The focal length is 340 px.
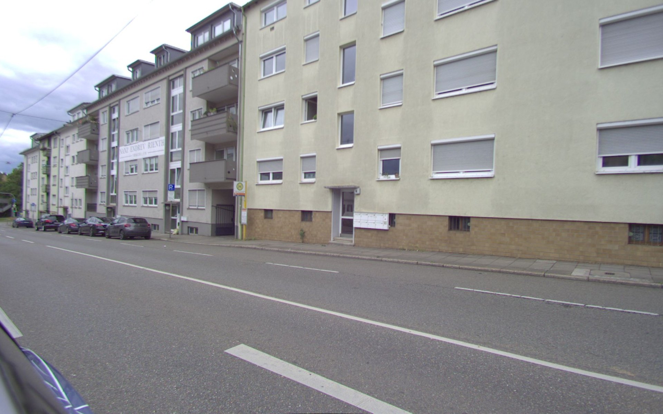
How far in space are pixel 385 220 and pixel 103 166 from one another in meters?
34.4

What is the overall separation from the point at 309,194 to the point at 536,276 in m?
10.4

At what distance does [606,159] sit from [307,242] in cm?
1176

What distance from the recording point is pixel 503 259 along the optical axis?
10.8 meters

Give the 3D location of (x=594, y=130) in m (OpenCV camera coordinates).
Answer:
(7.60, -2.06, 9.77)

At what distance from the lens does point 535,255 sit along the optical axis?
35.0 feet

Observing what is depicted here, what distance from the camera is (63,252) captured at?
1397 centimetres

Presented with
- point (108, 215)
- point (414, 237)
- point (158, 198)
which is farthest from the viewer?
point (108, 215)

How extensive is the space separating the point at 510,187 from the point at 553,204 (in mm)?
1274

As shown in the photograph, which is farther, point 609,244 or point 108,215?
point 108,215

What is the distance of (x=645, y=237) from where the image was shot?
922cm

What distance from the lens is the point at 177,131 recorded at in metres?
26.2

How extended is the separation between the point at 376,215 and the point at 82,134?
38402mm

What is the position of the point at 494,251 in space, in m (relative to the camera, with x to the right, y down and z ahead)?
(5.56, 1.47, 11.41)

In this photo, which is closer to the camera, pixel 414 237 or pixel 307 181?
pixel 414 237

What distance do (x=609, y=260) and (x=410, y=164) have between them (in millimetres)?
6715

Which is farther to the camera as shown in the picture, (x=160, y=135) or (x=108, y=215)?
(x=108, y=215)

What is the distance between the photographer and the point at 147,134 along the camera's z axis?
29.4 m

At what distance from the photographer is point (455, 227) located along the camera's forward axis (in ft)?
41.0

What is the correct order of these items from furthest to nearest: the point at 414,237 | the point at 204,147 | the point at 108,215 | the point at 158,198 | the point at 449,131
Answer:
the point at 108,215, the point at 158,198, the point at 204,147, the point at 414,237, the point at 449,131

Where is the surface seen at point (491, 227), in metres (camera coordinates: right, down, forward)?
(5.52, 0.71, 11.51)

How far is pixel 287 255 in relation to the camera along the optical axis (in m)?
13.9

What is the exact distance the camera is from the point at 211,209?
891 inches
